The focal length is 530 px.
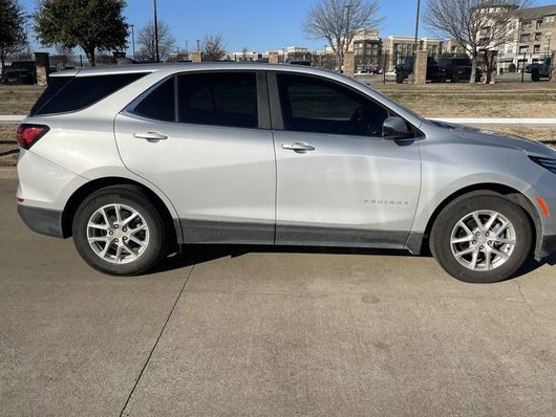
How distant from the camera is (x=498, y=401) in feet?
9.38

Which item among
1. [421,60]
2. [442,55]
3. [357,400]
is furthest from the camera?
[442,55]

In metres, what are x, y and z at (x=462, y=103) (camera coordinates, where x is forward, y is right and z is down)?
(15.92, 5.59, -3.20)

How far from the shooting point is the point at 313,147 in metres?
4.18

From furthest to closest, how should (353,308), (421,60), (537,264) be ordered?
(421,60) > (537,264) > (353,308)

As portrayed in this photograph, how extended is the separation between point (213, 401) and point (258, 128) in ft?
7.25

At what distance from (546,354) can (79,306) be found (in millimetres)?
3218

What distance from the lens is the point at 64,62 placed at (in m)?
37.8

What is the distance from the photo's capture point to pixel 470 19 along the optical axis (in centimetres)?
3425

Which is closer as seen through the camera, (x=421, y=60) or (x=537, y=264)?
(x=537, y=264)

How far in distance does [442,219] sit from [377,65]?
139ft

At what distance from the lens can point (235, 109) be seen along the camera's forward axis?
14.3ft

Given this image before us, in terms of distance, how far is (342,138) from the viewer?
13.9 ft

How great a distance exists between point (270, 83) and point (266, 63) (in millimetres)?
220

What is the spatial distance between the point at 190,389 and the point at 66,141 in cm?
238

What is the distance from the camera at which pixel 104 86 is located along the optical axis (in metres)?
4.47

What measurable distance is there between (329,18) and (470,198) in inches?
1839

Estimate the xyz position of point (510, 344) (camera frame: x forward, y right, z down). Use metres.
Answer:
(3.44, 1.50, 0.88)

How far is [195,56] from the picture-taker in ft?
103

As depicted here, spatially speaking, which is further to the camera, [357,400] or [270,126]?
[270,126]

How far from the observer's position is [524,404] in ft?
9.29

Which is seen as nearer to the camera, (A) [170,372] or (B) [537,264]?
(A) [170,372]

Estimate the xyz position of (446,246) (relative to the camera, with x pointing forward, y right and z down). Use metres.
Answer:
(4.29, 1.37, 0.31)
